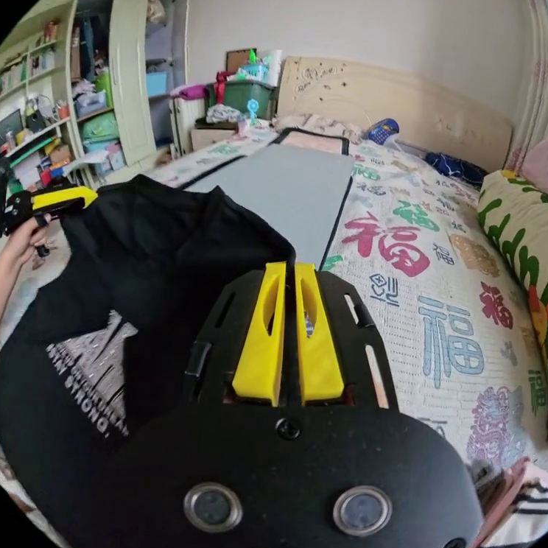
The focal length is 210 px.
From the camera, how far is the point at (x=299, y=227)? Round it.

Approx. 3 feet.

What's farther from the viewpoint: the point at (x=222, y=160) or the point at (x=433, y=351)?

The point at (x=222, y=160).

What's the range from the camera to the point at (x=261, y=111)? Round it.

Approx. 10 feet.

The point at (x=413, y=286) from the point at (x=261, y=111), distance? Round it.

Approx. 13 feet.

